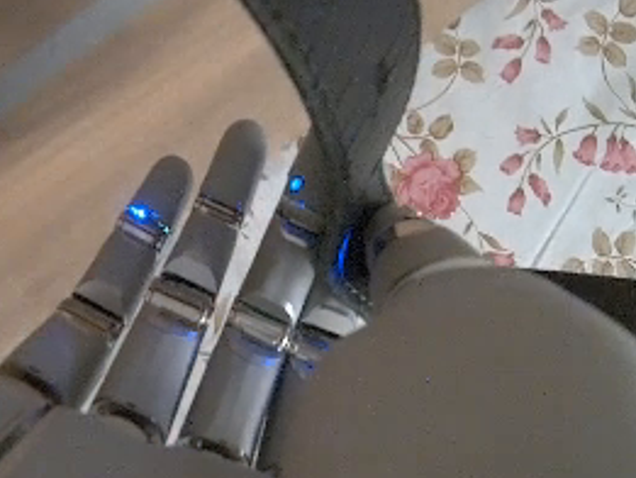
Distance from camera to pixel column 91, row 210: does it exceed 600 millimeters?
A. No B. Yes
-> A
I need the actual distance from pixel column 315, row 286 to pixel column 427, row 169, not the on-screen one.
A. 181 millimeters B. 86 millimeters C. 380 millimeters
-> C
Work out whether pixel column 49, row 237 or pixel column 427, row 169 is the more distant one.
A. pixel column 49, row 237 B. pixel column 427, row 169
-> B
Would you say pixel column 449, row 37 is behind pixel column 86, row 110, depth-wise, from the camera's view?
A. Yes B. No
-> A
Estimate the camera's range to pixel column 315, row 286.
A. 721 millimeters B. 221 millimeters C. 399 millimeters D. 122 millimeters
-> D
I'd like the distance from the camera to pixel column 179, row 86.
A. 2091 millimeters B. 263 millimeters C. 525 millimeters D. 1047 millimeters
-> B
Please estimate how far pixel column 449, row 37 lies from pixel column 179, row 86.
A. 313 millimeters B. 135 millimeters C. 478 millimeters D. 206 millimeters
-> A
